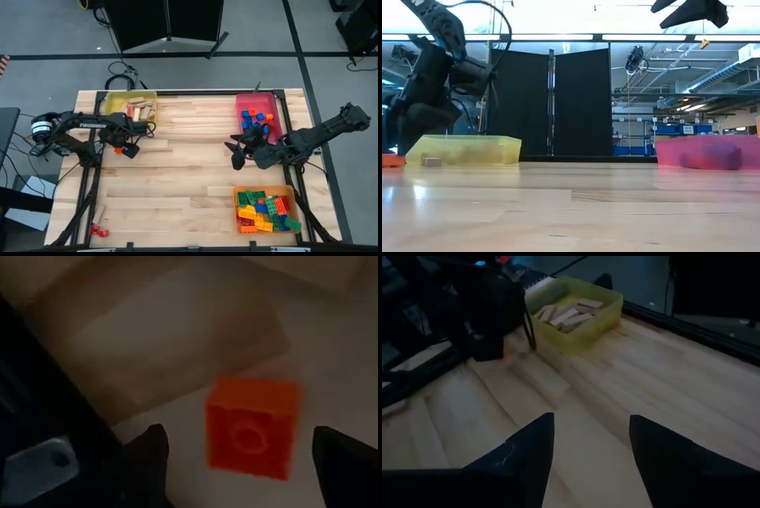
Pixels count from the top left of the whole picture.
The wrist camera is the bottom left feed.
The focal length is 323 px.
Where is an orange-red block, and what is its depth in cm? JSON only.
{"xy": [254, 427], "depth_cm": 11.1}
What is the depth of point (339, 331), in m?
0.11
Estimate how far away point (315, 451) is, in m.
0.10
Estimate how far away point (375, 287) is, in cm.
10.0
